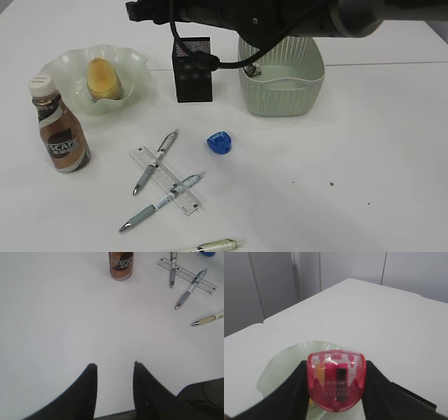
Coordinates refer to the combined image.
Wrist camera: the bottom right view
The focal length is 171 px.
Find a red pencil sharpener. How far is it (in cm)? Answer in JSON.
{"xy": [337, 384], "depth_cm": 10.0}
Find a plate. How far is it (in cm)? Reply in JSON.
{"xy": [287, 368], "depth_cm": 44.0}
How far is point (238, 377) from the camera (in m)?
0.454
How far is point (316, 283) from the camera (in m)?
1.363
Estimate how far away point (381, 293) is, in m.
0.876
